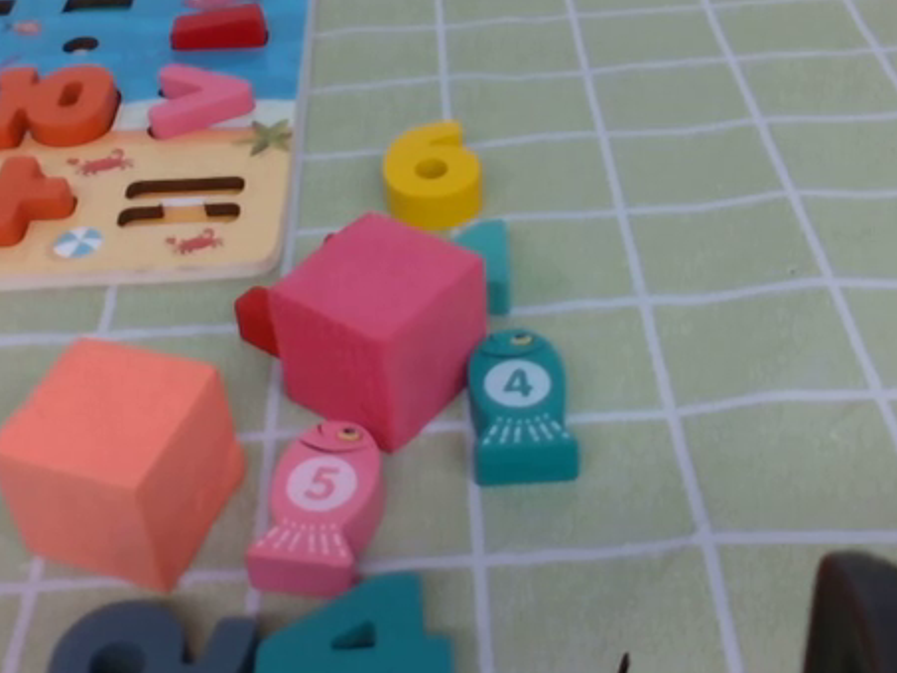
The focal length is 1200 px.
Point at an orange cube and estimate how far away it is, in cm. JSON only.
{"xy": [120, 463], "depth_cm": 24.2}
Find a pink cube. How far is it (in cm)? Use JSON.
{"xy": [380, 320], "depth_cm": 26.7}
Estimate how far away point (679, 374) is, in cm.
30.5
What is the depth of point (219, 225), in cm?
35.4
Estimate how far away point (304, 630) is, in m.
0.24
